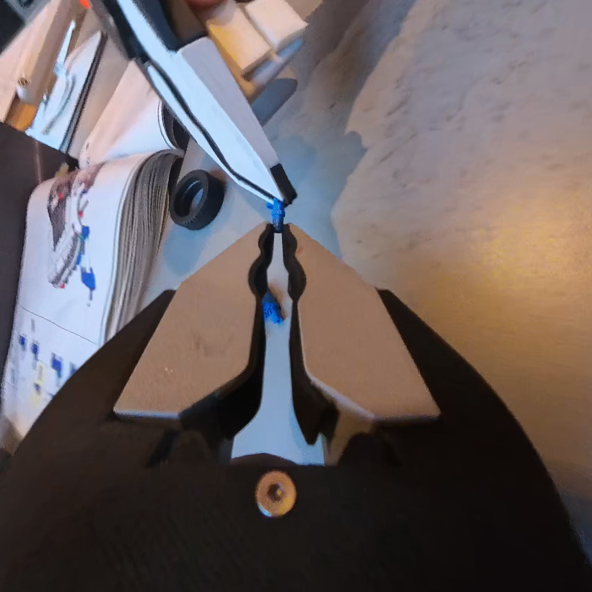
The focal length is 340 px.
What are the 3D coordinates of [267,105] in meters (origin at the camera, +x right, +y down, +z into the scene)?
(-0.021, -0.133, 0.219)

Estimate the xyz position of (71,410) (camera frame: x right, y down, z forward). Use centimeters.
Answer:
(-4.4, 2.1, 6.5)

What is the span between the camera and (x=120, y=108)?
13.53 inches

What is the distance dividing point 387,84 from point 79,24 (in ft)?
2.599

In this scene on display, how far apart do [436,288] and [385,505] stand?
0.102 m

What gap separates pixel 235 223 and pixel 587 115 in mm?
175

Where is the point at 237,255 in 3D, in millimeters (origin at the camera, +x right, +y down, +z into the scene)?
(-20, -14, 109)

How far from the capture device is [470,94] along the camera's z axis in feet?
0.474

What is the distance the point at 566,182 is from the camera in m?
0.121

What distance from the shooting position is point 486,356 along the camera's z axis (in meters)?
0.127

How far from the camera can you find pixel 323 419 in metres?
0.075

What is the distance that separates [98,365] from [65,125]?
58.6cm

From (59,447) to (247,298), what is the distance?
0.050m

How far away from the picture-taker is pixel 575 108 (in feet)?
0.403

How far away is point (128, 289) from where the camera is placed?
0.806 feet

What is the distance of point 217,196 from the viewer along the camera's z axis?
0.221 m

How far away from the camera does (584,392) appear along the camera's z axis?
11.2 centimetres

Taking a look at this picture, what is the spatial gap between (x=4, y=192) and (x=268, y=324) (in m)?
0.351
